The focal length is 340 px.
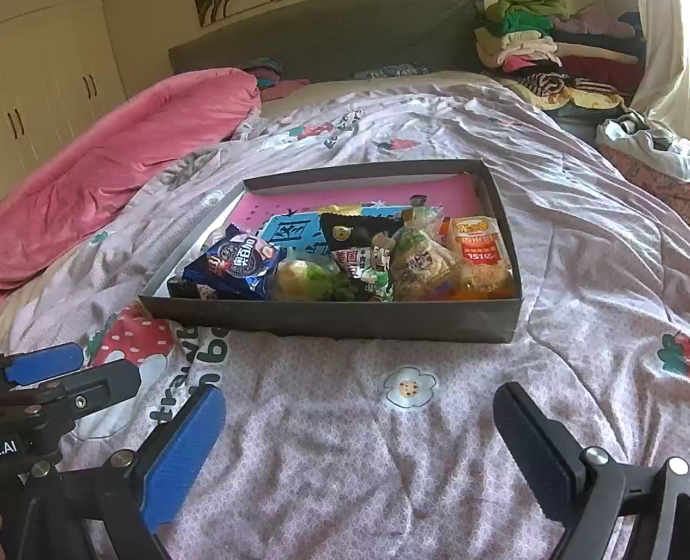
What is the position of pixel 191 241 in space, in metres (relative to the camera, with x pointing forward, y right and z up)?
(0.333, -0.165, 0.042)

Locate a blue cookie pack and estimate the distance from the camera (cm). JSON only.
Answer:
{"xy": [237, 263], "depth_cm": 24.1}

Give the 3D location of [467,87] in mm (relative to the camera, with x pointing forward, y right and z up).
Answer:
(795, 342, 552)

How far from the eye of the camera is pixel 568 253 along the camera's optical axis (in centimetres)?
23.7

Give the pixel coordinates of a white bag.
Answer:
(649, 143)

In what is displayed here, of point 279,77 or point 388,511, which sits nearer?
point 388,511

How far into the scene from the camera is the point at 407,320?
0.201 m

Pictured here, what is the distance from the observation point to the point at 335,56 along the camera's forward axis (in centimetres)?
177.4

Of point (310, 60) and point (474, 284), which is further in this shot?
point (310, 60)

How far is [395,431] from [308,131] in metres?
0.651

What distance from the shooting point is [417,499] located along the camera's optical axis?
5.13 inches

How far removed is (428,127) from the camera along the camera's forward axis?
60.0cm

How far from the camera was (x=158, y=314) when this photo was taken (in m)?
0.264

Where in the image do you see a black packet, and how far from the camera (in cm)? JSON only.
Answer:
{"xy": [351, 230], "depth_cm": 20.7}

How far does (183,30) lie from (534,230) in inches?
112.08

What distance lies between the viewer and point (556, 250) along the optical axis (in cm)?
24.3

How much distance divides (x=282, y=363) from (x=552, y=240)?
9.61 inches

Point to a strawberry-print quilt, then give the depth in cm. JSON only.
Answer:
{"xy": [419, 454], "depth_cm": 15.2}

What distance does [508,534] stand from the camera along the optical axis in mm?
107

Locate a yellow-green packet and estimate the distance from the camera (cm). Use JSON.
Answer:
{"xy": [304, 280], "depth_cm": 23.2}

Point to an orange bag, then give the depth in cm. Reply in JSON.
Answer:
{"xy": [479, 252], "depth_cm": 22.1}

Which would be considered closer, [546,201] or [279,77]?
[546,201]

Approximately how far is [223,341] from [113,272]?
0.253 metres
